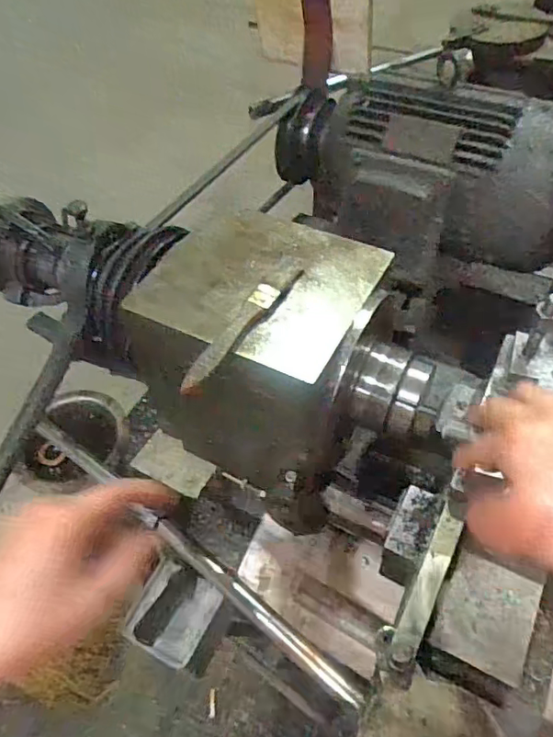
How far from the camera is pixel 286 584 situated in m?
0.583

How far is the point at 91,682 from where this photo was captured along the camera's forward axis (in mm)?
1164

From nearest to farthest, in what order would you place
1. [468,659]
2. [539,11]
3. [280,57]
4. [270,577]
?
1. [468,659]
2. [270,577]
3. [280,57]
4. [539,11]

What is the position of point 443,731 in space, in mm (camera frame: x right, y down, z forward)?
(108, 235, 363)

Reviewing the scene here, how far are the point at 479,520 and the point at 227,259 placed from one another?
0.913ft

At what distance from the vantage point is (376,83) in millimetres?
683

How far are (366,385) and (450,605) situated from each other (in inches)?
6.96

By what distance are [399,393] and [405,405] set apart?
1.1 centimetres

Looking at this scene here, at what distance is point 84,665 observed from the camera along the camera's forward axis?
1172 millimetres

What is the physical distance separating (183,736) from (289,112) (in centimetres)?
115.7

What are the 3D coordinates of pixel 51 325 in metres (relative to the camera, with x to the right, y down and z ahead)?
(-0.221, -0.042, 0.550)

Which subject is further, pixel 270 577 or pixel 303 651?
pixel 270 577

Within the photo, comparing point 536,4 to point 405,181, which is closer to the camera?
point 405,181

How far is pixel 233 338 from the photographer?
1.345 feet

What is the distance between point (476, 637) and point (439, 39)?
1155 mm

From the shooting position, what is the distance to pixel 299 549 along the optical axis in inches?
23.01

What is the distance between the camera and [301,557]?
583 mm

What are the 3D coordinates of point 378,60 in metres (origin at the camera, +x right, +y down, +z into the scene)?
(0.209, -0.636, 1.156)

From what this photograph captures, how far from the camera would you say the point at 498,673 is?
0.392 meters

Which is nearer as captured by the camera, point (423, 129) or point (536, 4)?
point (423, 129)

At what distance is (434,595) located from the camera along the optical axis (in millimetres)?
411

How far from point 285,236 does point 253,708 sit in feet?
3.422

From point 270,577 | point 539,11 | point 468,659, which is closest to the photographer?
point 468,659
